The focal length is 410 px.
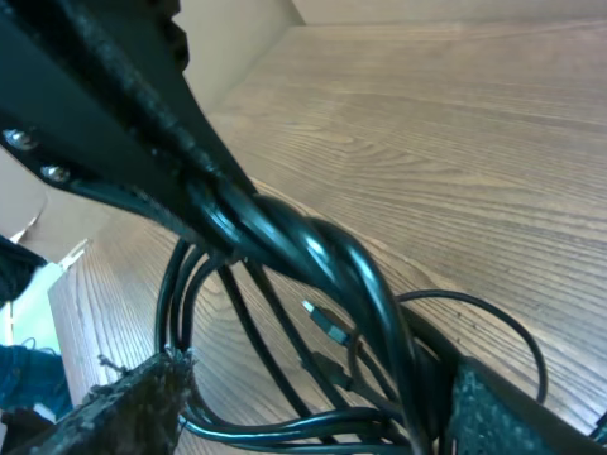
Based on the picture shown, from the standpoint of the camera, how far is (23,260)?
131.15 inches

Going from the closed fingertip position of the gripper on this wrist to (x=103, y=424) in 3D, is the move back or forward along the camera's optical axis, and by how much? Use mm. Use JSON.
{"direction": "back", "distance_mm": 32}

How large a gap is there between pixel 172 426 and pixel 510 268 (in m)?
0.346

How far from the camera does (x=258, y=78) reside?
0.915 m

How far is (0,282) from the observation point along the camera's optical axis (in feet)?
10.611

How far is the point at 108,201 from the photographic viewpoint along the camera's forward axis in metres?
0.128

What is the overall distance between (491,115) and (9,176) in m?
0.850

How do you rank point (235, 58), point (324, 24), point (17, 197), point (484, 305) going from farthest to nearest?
point (235, 58), point (324, 24), point (17, 197), point (484, 305)

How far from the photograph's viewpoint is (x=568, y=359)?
29.6 centimetres

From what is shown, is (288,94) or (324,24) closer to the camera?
(288,94)

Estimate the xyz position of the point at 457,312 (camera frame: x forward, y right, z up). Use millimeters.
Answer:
(364, 139, -77)

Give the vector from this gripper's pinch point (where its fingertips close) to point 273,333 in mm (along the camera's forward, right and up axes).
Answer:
(376, -38, -86)

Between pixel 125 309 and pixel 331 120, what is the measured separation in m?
0.451

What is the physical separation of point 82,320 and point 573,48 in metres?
0.838

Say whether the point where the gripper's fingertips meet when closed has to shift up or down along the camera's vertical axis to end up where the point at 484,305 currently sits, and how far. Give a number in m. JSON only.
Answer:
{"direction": "down", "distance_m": 0.034}

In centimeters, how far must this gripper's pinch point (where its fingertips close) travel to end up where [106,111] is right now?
7.9

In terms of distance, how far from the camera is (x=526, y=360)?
0.312m

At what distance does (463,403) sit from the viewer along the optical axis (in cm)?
8.6

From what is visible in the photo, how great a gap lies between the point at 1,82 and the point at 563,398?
353mm

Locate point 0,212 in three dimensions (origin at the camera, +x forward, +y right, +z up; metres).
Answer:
(0.817, -0.585, 0.028)

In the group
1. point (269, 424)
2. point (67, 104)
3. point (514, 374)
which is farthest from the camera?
point (269, 424)

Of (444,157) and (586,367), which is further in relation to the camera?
(444,157)

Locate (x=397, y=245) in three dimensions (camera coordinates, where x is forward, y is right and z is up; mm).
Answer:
(443, 103, -20)

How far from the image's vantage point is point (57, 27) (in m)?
0.097

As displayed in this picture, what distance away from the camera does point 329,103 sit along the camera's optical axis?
688mm

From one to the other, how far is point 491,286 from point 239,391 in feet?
0.936

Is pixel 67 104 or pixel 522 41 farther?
pixel 522 41
